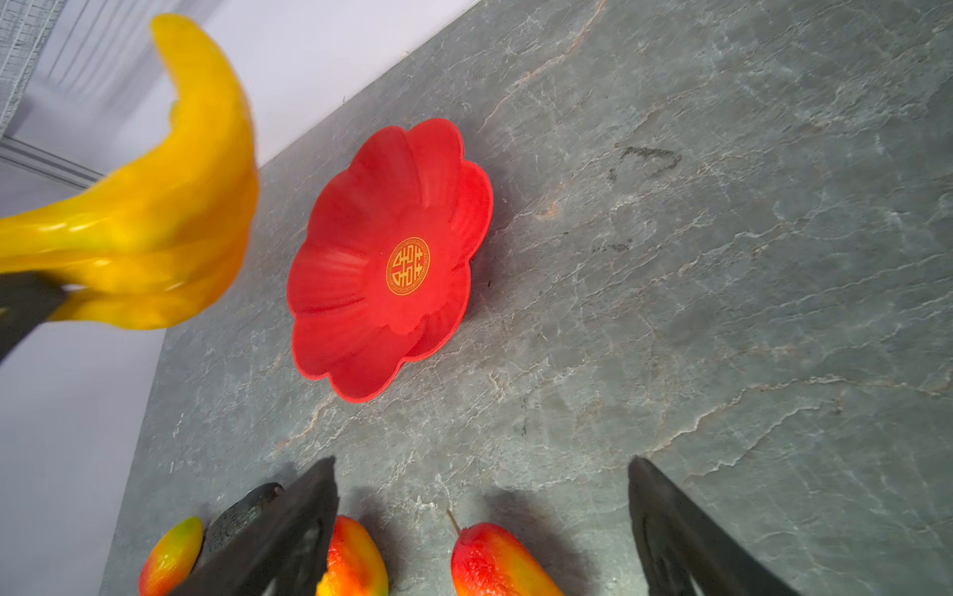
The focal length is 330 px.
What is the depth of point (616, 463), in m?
0.207
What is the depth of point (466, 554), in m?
0.200
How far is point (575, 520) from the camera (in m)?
0.210
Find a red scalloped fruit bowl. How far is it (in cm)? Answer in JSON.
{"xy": [398, 224], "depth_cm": 37.1}
